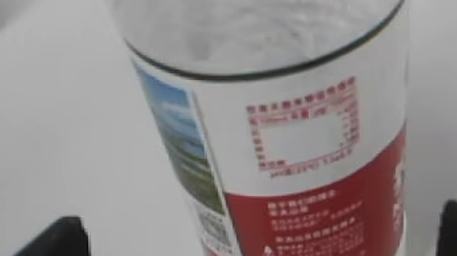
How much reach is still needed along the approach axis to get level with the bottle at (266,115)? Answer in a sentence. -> To be level with the bottle at (266,115), the gripper must still advance 0.7 inches.
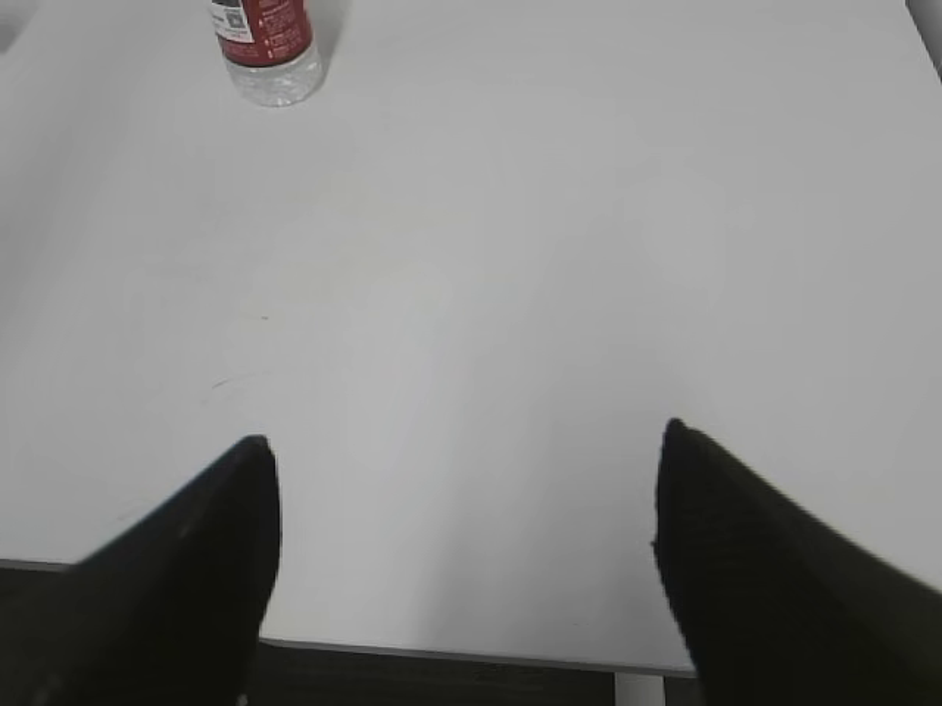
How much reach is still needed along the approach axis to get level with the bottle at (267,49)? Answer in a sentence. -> To be level with the bottle at (267,49), the gripper must still advance 15.8 inches.
